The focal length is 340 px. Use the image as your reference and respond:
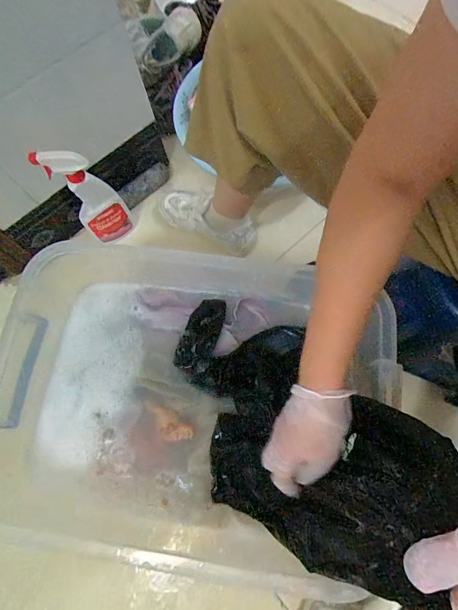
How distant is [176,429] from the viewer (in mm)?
480

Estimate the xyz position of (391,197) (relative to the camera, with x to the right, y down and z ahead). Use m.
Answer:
(0.132, -0.087, 0.280)

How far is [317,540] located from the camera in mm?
305

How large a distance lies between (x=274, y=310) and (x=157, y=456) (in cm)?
26.3

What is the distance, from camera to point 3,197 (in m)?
0.62

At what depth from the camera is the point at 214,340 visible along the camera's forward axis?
51.4cm

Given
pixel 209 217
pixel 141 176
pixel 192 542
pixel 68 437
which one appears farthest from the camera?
pixel 141 176

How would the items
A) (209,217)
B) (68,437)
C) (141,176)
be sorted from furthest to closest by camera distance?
(141,176) > (209,217) > (68,437)

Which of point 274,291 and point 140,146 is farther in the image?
point 140,146

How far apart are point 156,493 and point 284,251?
1.770 feet

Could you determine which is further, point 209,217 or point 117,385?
point 209,217

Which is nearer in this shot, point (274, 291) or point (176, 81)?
point (274, 291)

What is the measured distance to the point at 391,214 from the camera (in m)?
0.29

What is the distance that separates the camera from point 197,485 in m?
0.46

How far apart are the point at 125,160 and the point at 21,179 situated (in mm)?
210

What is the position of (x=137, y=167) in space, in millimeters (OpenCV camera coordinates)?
(-203, -307, 766)

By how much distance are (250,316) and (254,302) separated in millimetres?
20

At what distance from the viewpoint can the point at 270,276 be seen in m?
0.52

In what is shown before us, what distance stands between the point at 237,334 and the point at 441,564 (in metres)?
0.35

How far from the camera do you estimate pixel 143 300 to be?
533mm

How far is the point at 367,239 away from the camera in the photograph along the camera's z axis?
298 mm

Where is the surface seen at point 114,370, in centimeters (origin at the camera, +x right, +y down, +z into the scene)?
(-16.8, 9.6, 50.6)

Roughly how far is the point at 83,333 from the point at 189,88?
58.1 cm
